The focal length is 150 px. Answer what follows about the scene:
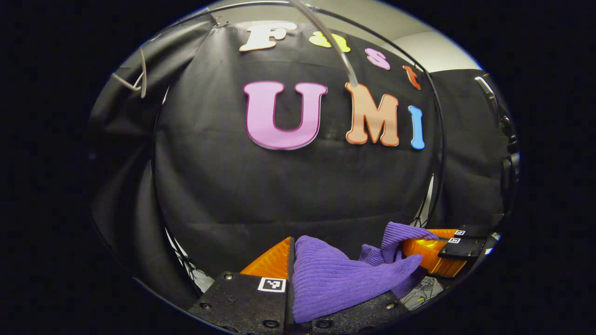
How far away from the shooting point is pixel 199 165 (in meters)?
0.400

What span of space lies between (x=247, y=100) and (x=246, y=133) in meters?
0.144

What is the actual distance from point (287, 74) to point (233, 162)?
0.420m

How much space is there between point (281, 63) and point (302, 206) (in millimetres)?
630

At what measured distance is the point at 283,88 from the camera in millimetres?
467

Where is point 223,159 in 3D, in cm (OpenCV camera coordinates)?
(-23.6, -3.7, 43.0)

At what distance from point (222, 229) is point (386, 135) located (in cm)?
76.6

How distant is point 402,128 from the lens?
579mm

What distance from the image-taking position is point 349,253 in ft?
1.806

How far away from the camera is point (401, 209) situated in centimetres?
61.2

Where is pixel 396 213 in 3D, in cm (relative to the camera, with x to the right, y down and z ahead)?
(50.4, 25.2, 60.3)

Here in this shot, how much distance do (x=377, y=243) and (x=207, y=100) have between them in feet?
3.330

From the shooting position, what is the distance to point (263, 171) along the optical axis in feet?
1.560

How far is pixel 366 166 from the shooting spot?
0.551 m

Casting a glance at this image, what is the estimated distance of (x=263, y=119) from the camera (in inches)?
18.56

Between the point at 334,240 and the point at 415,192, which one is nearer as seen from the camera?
the point at 334,240

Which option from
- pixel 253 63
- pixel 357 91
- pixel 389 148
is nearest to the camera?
pixel 253 63

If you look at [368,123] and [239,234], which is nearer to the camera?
[239,234]

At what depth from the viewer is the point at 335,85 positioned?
1.605 ft

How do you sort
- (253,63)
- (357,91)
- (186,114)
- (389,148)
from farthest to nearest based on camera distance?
(389,148), (357,91), (253,63), (186,114)

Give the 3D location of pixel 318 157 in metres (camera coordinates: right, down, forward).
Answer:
(0.074, -0.052, 0.517)

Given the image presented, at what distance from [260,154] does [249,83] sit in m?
0.311
